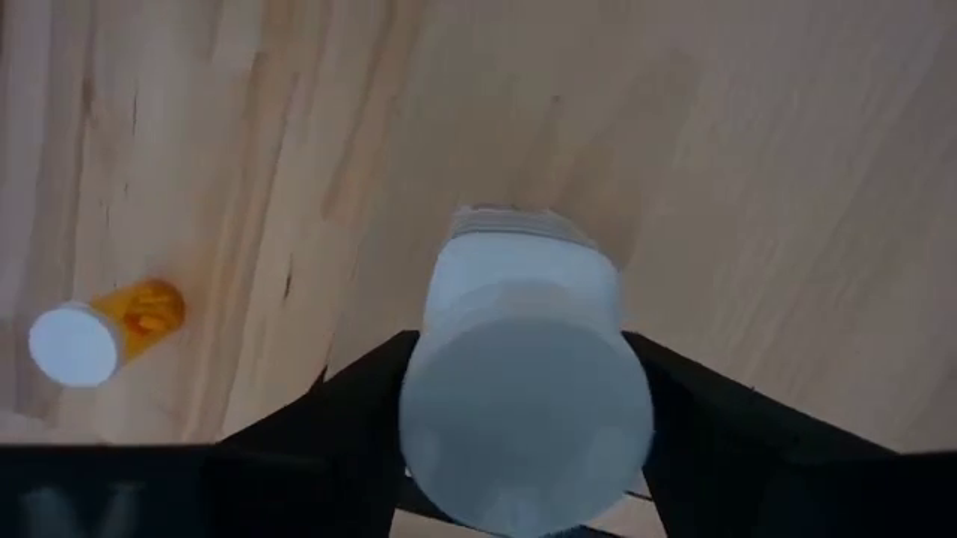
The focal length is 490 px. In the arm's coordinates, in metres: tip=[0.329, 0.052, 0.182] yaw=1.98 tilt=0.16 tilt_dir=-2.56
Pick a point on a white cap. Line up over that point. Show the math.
White cap: pixel (524, 396)
Spot straight below the gripper: (526, 357)
Gap right in the picture ≈ -0.002 m
Gap up in the picture ≈ 0.007 m (measured in the arm's xy plane; from this camera angle, the point appears below the landing spot)
Picture right, in the arm's axes = (cos(yaw), sin(yaw)) = (cos(1.98), sin(1.98)) = (-0.398, 0.917)
Picture up, in the arm's axes = (-sin(yaw), cos(yaw)) = (-0.917, -0.398)
Move = gap right * picture right + gap up * picture up = -0.002 * (-0.398, 0.917) + 0.007 * (-0.917, -0.398) = (-0.006, -0.005) m
Goal = tip + move = (0.329, 0.052) + (-0.006, -0.005) = (0.323, 0.047) m
Distance to move = sqrt((-0.006)^2 + (-0.005)^2) = 0.008 m
Lined up to begin with (within 0.02 m)? 0.008 < 0.02, so yes
